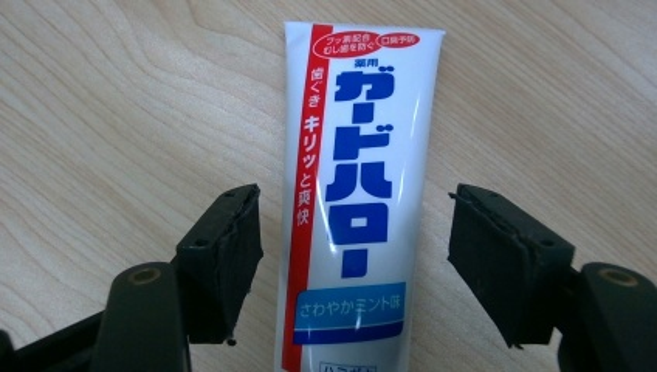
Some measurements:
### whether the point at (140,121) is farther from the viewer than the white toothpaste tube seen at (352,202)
yes

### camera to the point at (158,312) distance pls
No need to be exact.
about 6 cm

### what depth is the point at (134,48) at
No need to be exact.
about 14 cm

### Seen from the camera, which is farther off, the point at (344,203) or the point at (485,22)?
the point at (485,22)

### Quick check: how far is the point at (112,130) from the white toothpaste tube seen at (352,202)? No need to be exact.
about 10 cm

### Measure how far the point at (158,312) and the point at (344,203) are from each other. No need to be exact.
about 6 cm

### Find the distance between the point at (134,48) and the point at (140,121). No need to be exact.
about 3 cm

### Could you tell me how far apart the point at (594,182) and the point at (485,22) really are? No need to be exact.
about 8 cm

